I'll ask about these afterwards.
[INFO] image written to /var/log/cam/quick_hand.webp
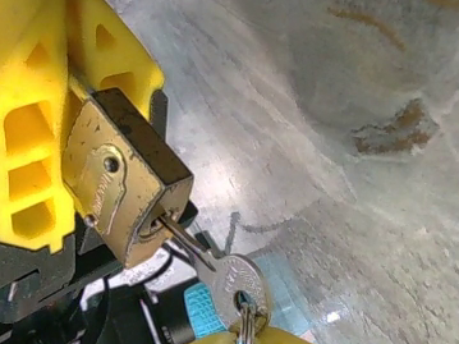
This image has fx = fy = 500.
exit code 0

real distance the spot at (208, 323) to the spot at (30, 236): 35 cm.
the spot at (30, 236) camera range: 12 cm.
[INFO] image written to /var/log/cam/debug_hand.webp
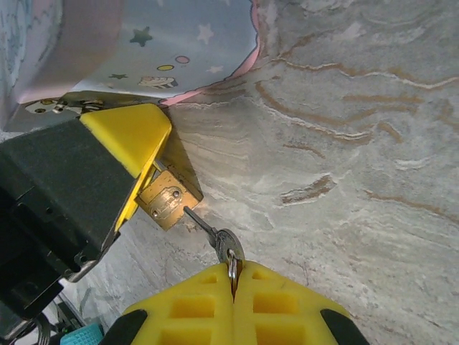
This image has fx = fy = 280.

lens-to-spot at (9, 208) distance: 12 cm.
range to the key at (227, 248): 9 cm.
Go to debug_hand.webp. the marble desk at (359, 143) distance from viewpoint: 9 cm.
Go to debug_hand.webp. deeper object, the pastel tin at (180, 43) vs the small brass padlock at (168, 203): The small brass padlock.
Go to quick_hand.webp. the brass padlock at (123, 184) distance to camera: 10 cm.
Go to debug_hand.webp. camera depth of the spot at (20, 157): 12 cm.
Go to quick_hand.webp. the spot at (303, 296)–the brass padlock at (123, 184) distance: 9 cm.
